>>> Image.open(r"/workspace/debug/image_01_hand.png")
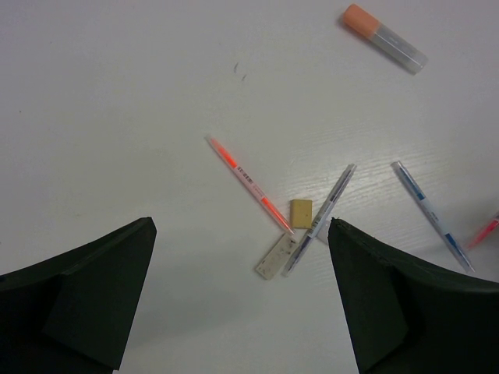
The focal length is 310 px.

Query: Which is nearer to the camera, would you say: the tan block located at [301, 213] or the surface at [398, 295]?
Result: the surface at [398, 295]
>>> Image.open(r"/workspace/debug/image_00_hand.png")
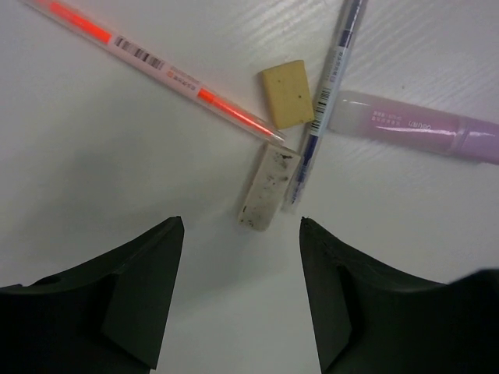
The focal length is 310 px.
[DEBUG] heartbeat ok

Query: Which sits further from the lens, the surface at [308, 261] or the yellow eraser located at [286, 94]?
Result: the yellow eraser located at [286, 94]
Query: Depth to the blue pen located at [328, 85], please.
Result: 169mm
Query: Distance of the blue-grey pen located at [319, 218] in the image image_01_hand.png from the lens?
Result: 354mm
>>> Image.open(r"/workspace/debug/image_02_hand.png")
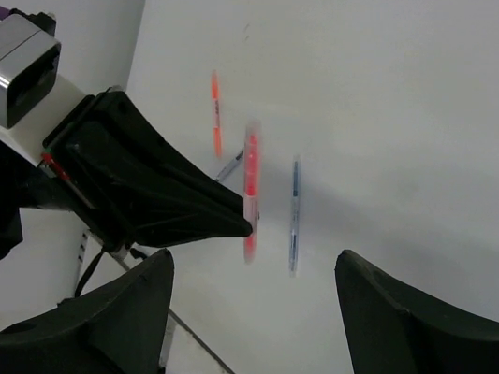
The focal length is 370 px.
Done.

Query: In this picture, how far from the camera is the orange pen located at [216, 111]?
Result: 595mm
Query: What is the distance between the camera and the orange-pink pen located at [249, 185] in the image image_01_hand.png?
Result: 357mm
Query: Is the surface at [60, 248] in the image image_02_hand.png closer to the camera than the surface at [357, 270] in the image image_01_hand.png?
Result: no
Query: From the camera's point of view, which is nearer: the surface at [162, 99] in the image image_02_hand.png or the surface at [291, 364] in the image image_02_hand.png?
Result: the surface at [291, 364] in the image image_02_hand.png
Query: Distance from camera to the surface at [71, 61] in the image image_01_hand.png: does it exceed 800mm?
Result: no
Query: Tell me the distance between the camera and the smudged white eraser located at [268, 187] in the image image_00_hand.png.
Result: 188mm
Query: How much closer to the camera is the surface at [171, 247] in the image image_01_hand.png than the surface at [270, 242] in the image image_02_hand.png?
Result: 138mm
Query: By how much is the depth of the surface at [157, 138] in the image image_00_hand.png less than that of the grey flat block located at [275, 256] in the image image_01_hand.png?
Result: 176mm
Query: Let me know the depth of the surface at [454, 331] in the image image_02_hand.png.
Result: 66mm
